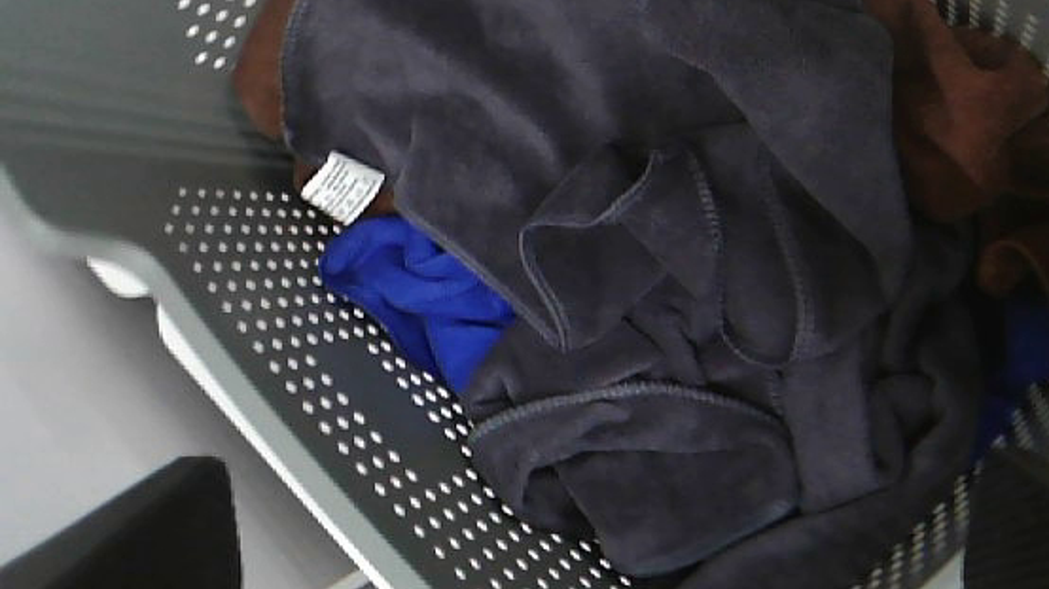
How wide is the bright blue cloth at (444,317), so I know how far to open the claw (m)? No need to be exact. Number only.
0.04

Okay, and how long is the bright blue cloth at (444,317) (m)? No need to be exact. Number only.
0.09

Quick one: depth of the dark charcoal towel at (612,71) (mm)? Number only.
398

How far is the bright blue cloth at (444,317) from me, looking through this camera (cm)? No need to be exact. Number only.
41

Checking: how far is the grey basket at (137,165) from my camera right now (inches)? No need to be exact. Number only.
15

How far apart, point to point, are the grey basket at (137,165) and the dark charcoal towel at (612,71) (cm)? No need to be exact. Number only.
20

